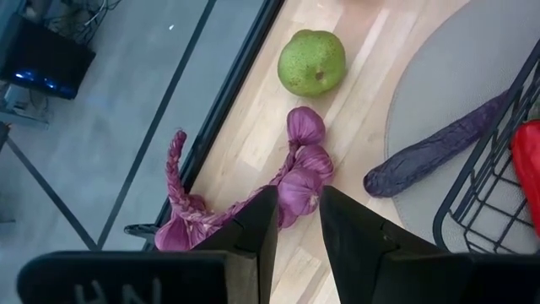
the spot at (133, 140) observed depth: 200 cm
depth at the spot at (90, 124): 234 cm
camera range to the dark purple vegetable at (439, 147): 26 cm
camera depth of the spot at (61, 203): 232 cm
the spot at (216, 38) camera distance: 179 cm
